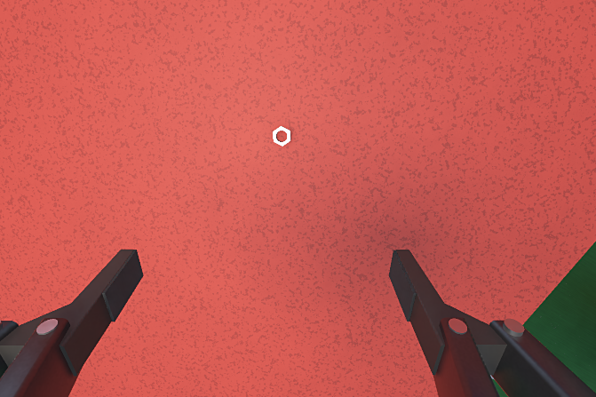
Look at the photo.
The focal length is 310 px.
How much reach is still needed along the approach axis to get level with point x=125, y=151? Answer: About 14.2 centimeters along the axis.
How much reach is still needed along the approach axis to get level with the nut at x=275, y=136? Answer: About 13.1 centimeters along the axis.
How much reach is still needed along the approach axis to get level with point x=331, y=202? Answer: About 12.2 centimeters along the axis.
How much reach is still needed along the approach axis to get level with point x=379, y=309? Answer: About 9.6 centimeters along the axis.
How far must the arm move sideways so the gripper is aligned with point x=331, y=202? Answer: That's 4.1 centimeters to the right.
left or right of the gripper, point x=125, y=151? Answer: For point x=125, y=151, it's left.
